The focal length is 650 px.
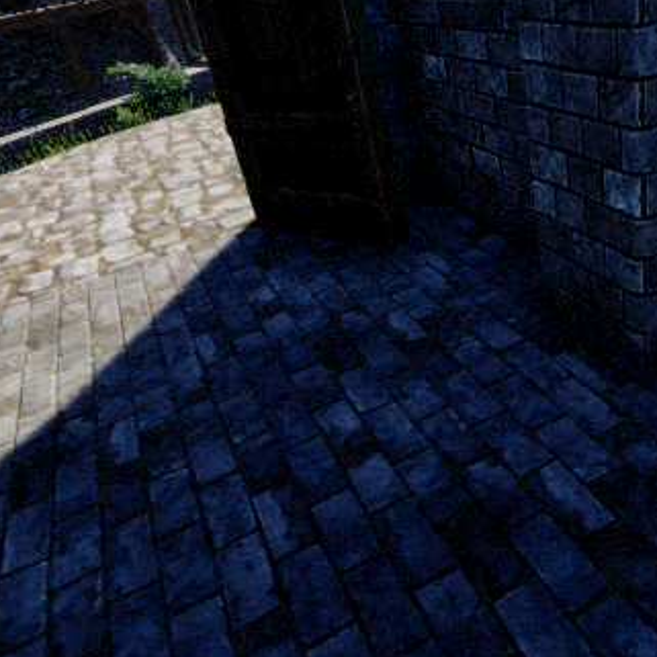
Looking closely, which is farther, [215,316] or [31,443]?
[215,316]

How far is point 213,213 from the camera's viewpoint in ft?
19.8

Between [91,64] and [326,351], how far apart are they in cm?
2640

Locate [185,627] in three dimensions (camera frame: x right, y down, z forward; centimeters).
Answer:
(-45, 99, 241)

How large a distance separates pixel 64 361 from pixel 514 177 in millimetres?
2911

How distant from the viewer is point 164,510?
9.57 feet

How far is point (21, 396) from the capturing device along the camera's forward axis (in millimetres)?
4015

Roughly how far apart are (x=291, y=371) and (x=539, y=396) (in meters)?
1.31

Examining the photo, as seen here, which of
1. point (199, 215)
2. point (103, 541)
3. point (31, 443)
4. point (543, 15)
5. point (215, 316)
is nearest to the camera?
point (543, 15)

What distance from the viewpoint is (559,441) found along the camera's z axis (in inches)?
103

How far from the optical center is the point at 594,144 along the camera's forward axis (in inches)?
99.7

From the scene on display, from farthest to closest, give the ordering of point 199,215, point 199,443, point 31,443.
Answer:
point 199,215 → point 31,443 → point 199,443

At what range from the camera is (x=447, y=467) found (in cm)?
267

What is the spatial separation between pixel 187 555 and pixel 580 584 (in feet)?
4.74

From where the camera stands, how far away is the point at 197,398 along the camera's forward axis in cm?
356

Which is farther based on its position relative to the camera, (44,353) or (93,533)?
(44,353)

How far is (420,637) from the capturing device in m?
2.11

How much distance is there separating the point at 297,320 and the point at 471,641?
227 cm

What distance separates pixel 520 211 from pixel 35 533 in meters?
2.97

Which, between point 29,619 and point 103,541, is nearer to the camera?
point 29,619

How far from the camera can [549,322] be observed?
3317 millimetres

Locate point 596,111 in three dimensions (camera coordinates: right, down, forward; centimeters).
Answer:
(109, -88, 244)

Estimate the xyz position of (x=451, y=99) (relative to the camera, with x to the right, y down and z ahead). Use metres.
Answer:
(0.84, -1.55, 4.23)
